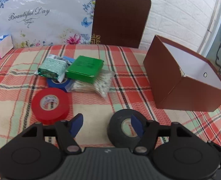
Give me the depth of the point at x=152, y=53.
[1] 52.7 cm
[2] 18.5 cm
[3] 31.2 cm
[3] 31.2 cm
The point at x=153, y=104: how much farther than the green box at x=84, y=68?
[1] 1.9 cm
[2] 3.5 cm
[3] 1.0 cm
[2] 3.5 cm
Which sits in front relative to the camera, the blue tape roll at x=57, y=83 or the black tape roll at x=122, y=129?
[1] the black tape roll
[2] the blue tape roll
[1] the black tape roll
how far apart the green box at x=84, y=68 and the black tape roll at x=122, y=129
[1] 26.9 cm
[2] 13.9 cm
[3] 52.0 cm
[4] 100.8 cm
[2] 13.9 cm
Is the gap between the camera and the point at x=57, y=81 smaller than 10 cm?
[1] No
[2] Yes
[1] No
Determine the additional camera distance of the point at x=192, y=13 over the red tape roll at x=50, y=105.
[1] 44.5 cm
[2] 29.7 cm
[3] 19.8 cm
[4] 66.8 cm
[3] 19.8 cm
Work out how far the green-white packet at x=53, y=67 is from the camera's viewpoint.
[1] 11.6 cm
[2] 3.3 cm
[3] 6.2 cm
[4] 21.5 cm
[4] 21.5 cm
